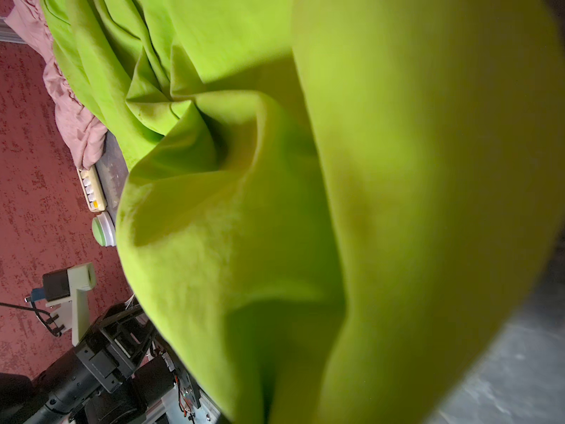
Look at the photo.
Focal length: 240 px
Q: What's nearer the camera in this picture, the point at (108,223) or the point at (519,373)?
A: Closer: the point at (519,373)
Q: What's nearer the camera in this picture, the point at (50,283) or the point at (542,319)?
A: Closer: the point at (542,319)
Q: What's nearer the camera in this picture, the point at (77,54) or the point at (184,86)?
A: Closer: the point at (184,86)
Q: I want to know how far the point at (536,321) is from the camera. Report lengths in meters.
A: It's 0.087 m away.
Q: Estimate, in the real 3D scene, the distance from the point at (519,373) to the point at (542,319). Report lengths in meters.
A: It comes to 0.023 m.
